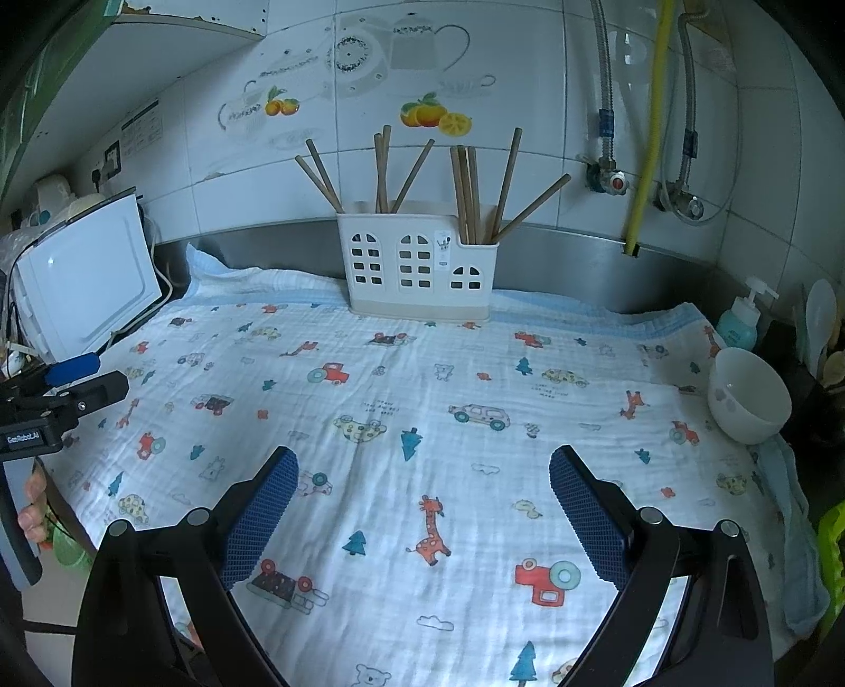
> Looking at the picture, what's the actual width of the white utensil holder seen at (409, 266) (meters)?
0.188 meters
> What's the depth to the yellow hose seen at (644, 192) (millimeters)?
343 millimeters
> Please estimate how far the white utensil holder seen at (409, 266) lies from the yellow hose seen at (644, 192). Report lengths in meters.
0.364 meters
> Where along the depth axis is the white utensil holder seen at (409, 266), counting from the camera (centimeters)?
37.9 centimeters
